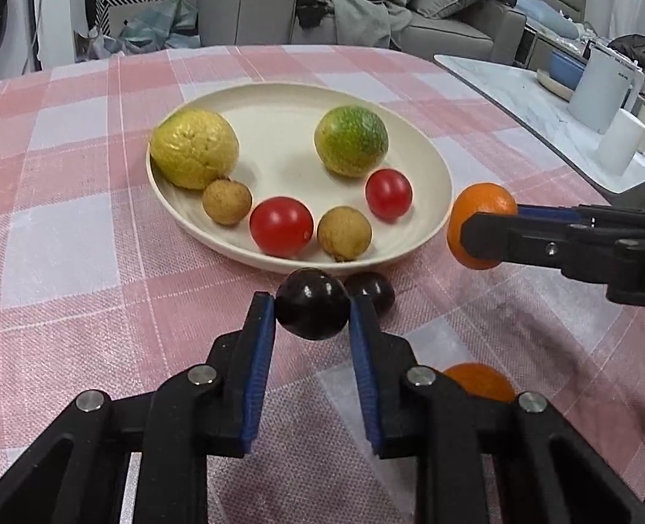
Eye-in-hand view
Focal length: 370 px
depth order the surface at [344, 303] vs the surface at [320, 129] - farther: the surface at [320, 129]
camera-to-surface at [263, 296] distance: 11.9 centimeters
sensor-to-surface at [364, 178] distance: 25.2 centimeters
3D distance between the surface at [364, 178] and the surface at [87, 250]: 18.4 centimeters
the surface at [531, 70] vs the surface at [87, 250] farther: the surface at [531, 70]
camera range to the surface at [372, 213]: 22.6 centimeters
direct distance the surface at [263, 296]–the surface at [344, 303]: 2.7 centimeters
